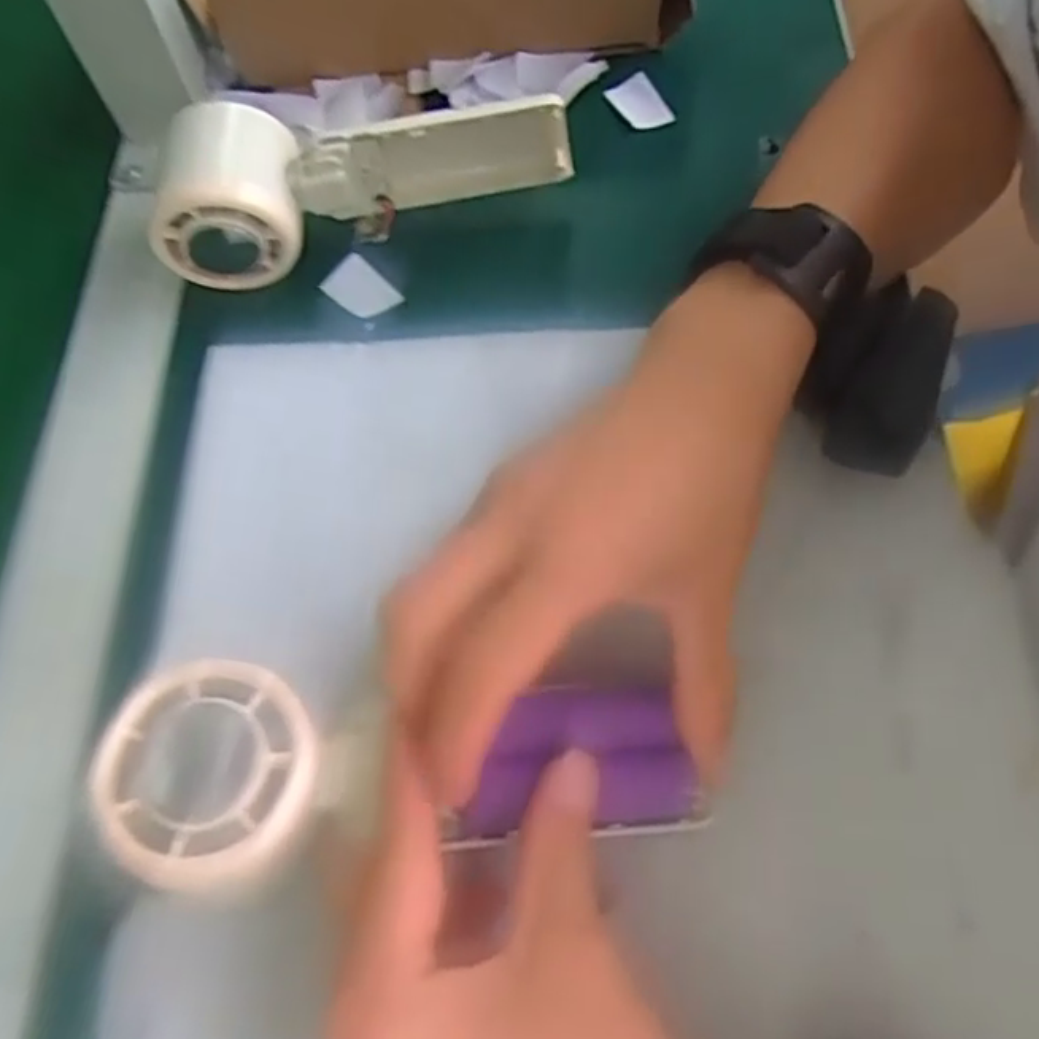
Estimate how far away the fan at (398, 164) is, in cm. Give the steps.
Endpoints: (158, 180), (572, 175)
Real span ≈ 16.7 cm
Span in the image = sqrt((572 - 158)^2 + (180 - 175)^2) = 414 px
Focal length ≈ 970 px
Depth = focal length * real span / span in the image = 970 * 16.7 / 414 = 39.1 cm
